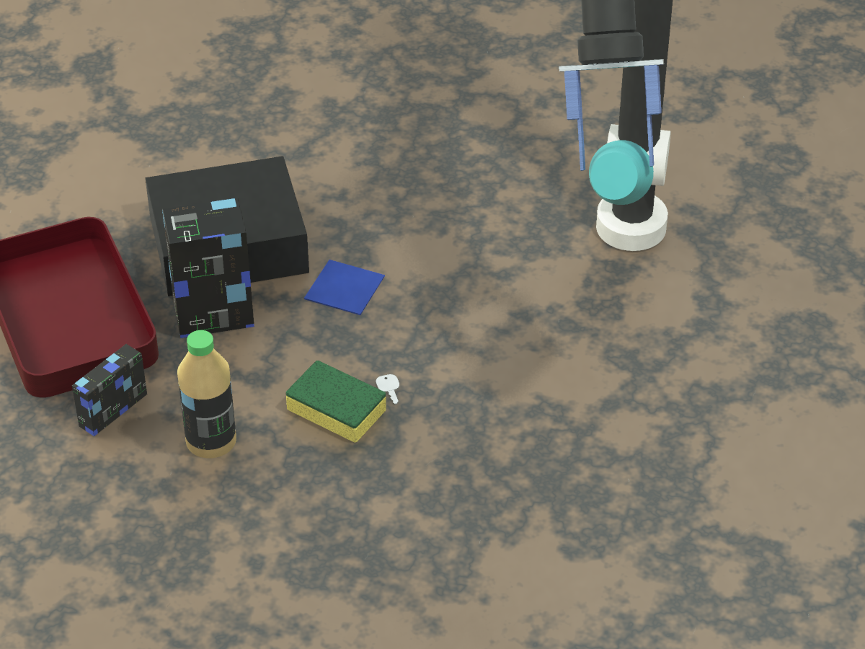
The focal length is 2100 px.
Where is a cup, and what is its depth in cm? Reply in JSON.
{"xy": [620, 172], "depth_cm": 229.1}
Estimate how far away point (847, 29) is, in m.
3.138
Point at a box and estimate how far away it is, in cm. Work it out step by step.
Location: (209, 267)
Endpoints: (170, 272), (248, 263)
Size in the image = √((248 − 170)² + (272 − 263)²) = 79 px
Actual size ≈ 9.7 cm
Depth = focal length × actual size / size in the image = 2100 × 9.7 / 79 = 257.8 cm
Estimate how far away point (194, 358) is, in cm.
243.1
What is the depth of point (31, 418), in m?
2.571
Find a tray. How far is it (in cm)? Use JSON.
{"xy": [68, 304], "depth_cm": 271.1}
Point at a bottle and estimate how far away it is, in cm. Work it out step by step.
Location: (206, 398)
Endpoints: (180, 396), (231, 391)
Size in the image = √((231 − 180)² + (396 − 391)²) = 51 px
Actual size ≈ 6.0 cm
Depth = focal length × actual size / size in the image = 2100 × 6.0 / 51 = 247.1 cm
